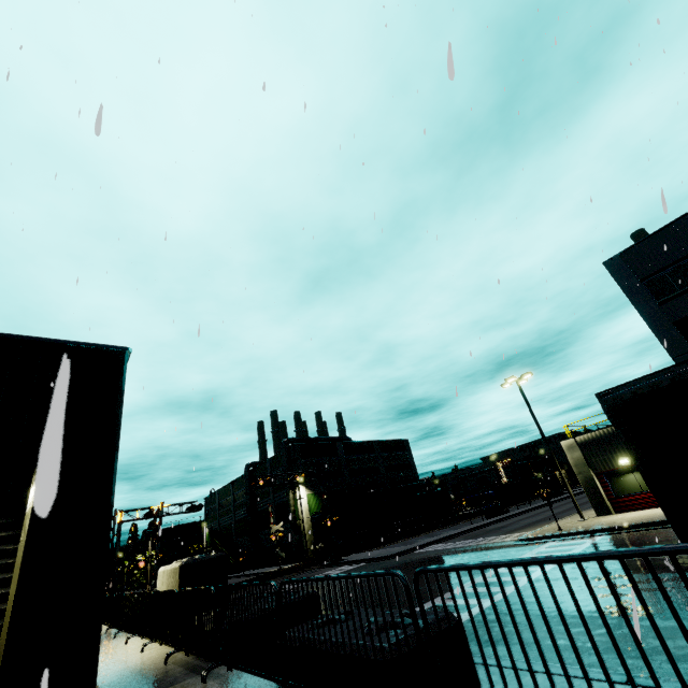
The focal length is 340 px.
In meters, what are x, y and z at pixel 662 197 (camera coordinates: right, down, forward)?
(2.70, -1.24, 2.91)

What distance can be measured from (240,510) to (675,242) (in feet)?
220

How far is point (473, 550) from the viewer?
22.4 m

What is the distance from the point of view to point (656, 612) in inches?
298

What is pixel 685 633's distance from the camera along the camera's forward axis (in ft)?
4.41

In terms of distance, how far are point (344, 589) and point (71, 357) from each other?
19854 millimetres

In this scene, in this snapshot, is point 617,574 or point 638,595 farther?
point 617,574

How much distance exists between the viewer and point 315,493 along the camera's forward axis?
1922 inches

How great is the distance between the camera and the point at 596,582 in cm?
1053

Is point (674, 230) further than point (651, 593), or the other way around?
point (674, 230)

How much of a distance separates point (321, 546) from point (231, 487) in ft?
104

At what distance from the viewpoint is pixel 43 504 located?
49cm

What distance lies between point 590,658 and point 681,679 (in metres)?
7.47

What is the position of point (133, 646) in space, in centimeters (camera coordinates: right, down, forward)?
(-477, 687, 781)

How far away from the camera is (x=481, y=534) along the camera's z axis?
30.5 metres

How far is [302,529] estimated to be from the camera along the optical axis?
4566cm

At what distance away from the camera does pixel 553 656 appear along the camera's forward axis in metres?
6.75

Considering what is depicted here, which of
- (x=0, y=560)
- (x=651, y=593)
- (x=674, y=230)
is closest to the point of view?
(x=0, y=560)

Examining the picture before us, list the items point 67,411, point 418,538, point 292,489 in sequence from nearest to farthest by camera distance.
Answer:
point 67,411
point 418,538
point 292,489

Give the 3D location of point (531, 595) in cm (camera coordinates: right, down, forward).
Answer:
(587, 785, 1076)

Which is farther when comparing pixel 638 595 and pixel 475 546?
pixel 475 546

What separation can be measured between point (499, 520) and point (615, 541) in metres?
26.7

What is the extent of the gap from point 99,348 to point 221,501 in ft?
241
